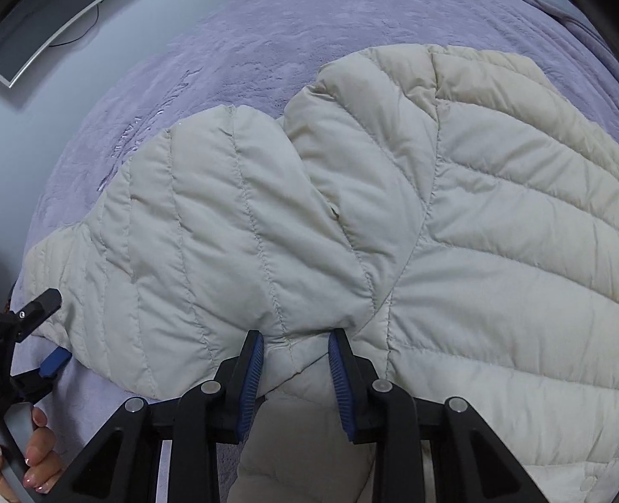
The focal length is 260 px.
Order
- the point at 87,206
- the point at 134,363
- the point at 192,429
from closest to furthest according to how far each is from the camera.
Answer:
the point at 192,429, the point at 134,363, the point at 87,206

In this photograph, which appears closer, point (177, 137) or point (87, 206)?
point (177, 137)

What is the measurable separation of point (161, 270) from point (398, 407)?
0.116 meters

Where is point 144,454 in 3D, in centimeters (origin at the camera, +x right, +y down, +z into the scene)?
(-4.4, 5.4, 4.3)

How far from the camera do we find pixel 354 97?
0.450 ft

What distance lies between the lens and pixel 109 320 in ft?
0.382

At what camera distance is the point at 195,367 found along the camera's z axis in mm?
102

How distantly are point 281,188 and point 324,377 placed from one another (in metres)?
0.085

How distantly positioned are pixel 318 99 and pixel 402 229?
0.308 ft

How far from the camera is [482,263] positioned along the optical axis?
10.5 cm

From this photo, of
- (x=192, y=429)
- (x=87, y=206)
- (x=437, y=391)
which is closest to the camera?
(x=192, y=429)

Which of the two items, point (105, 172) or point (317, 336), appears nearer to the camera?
point (317, 336)

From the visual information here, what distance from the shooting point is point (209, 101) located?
171 millimetres

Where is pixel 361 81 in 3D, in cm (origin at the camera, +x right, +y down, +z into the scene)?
(3.4, -10.8, 13.7)

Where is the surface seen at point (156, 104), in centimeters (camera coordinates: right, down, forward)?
(-15.5, -15.9, 20.5)

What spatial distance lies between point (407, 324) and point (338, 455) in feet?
0.216

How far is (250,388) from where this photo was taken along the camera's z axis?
0.256ft

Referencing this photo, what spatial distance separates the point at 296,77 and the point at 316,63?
0.024 metres

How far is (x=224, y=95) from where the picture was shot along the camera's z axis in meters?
0.167

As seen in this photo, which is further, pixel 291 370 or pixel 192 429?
pixel 291 370

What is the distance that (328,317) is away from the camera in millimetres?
108

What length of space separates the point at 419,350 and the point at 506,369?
0.043 meters

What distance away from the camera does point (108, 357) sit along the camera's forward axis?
0.111 m
